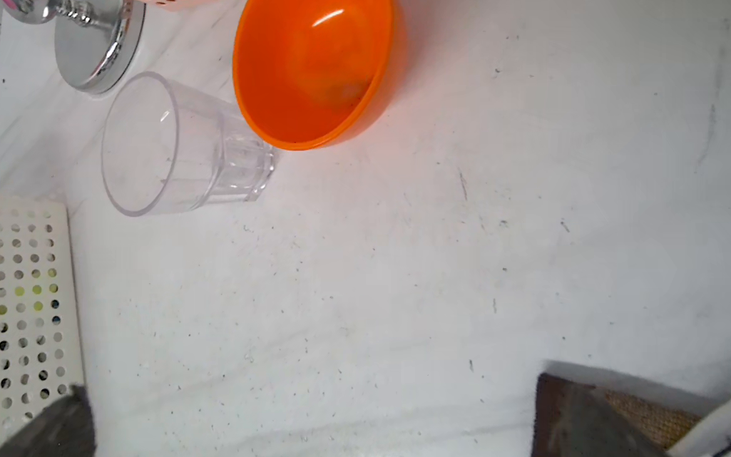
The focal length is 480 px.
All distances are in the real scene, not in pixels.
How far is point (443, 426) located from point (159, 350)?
9.88 inches

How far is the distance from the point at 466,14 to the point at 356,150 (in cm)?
9.9

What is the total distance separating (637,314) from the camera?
22.5 centimetres

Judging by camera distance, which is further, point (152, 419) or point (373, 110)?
point (152, 419)

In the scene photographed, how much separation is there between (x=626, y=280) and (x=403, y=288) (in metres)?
0.110

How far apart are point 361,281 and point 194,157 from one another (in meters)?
0.121

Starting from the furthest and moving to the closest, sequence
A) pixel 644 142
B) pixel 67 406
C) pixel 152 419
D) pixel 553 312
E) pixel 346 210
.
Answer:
pixel 152 419
pixel 346 210
pixel 553 312
pixel 644 142
pixel 67 406

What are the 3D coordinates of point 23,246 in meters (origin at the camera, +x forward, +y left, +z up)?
(0.449, 0.336, -0.016)

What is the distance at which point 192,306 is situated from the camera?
385 millimetres

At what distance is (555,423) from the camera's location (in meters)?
0.236

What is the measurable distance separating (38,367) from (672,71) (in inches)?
20.43

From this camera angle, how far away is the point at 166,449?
0.399 meters

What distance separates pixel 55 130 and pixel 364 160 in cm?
43.5

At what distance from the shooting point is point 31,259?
1.503 feet

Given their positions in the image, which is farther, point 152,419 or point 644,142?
point 152,419

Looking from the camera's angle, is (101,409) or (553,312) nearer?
(553,312)

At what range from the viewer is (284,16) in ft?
0.916

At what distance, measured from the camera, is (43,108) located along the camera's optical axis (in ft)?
1.792

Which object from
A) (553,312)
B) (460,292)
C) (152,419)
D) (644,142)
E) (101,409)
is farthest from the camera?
(101,409)

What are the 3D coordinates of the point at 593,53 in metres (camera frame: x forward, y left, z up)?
(0.230, -0.108, 0.079)

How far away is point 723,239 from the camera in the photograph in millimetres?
209

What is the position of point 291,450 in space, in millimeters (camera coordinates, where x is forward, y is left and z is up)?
(328, 50, -129)

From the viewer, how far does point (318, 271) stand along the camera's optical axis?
317 mm
